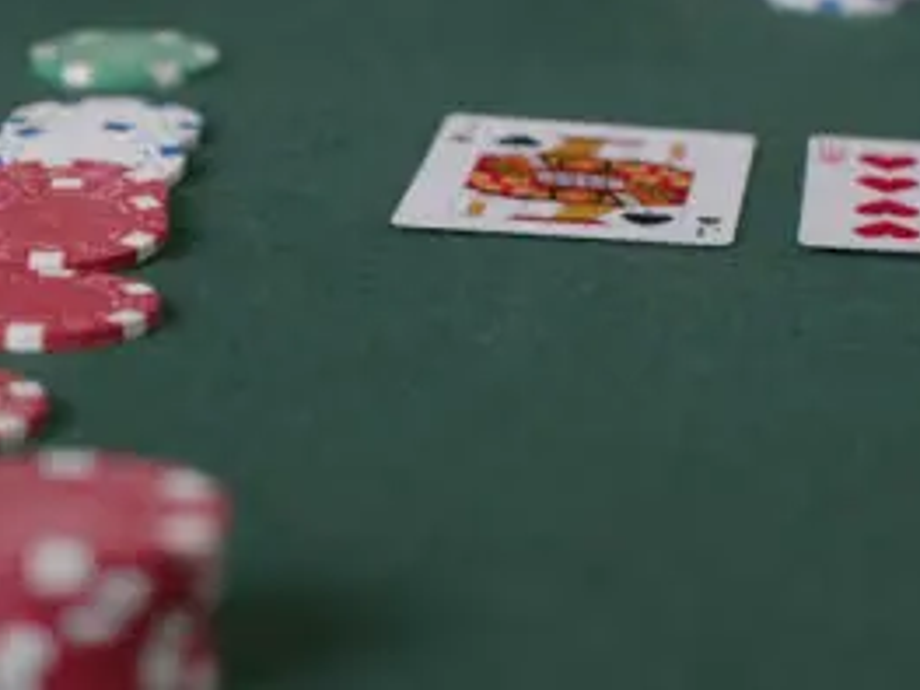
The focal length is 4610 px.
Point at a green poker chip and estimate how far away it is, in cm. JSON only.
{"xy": [124, 57], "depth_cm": 90.4}
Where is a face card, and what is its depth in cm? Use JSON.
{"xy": [578, 180], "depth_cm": 82.7}
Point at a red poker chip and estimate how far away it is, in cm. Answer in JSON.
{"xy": [64, 509], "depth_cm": 61.4}
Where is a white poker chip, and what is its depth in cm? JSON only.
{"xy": [89, 152], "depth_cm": 83.7}
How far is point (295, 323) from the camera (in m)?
0.755
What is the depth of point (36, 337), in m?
0.738
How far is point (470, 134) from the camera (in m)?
0.854
